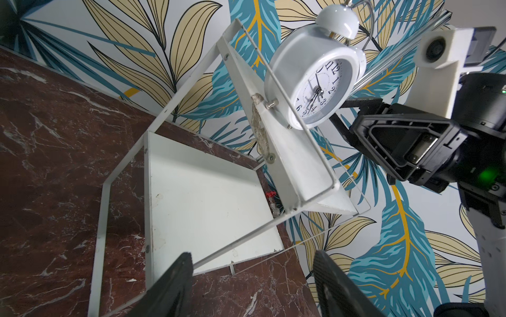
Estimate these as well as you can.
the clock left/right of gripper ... right
